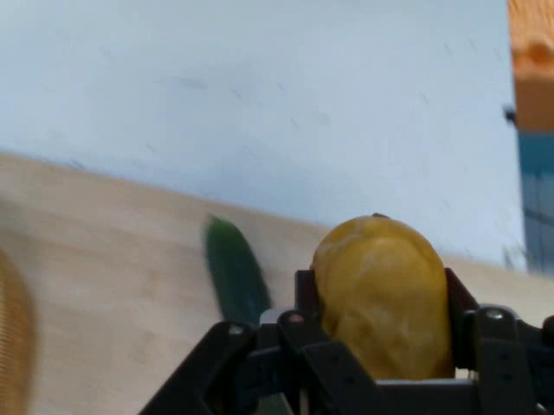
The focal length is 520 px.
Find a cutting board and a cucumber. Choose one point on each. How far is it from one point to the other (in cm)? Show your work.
Cutting board: at (106, 250), depth ≈ 43.8 cm
Cucumber: at (235, 271), depth ≈ 38.1 cm
Difference across the image ≈ 11.2 cm
Depth difference = 43.8 - 38.1 = 5.7 cm
Straight-line distance = sqrt(difference across the image^2 + depth difference^2) = sqrt(11.2^2 + 5.7^2) = 12.6 cm
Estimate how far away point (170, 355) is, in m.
0.40
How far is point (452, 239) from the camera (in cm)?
41.5
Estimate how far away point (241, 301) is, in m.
0.37
